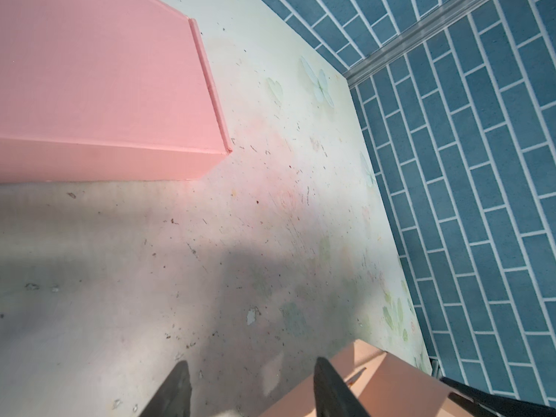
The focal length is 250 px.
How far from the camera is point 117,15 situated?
0.139m

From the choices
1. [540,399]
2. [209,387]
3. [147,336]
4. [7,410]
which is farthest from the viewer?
[540,399]

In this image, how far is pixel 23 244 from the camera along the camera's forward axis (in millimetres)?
107

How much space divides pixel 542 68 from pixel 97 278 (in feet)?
2.636

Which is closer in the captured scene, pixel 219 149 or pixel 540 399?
pixel 219 149

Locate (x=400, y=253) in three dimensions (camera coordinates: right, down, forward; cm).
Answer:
(32.4, 11.8, 71.2)

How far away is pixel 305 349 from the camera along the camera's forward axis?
25.6cm

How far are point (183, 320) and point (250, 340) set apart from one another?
0.220 ft

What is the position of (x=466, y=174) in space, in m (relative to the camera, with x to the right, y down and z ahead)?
(0.426, -0.069, 0.634)

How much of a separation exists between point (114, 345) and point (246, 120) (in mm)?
236

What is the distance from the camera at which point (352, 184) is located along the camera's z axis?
0.522 m

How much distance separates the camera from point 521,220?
58.3 cm

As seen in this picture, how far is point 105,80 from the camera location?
12.1cm

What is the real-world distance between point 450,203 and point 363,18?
439 millimetres

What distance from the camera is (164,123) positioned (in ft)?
0.469

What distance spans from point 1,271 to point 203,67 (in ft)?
0.552

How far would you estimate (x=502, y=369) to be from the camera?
60.0cm

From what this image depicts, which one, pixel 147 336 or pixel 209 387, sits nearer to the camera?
pixel 147 336

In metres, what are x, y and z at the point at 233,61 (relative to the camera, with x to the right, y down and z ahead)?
(-0.055, -0.161, 0.302)

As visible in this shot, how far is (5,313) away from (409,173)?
767 millimetres

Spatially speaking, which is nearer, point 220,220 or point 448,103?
point 220,220

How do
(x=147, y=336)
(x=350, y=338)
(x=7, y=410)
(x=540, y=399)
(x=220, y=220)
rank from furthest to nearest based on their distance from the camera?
1. (x=540, y=399)
2. (x=350, y=338)
3. (x=220, y=220)
4. (x=147, y=336)
5. (x=7, y=410)

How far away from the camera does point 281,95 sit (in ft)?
1.232
